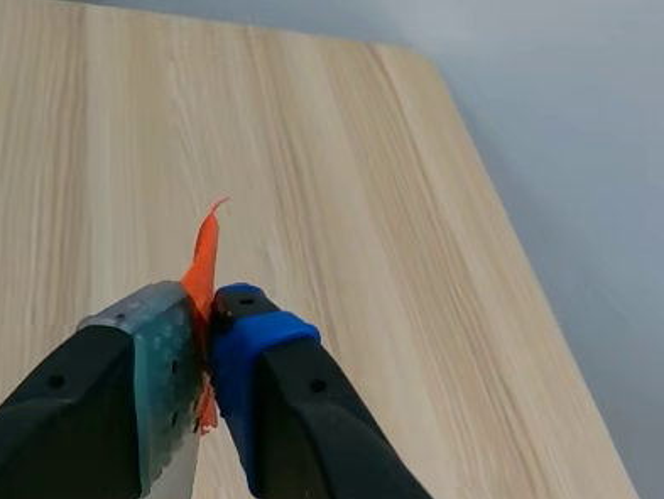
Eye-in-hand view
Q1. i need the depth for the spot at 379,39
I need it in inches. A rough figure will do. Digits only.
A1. 32

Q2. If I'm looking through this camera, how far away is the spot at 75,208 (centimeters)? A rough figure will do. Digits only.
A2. 50

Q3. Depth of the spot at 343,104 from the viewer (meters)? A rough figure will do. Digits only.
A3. 0.69

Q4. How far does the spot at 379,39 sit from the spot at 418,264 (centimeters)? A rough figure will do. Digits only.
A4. 34

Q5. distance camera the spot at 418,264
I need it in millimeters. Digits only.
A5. 582

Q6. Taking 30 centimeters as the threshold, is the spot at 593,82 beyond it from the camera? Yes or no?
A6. yes

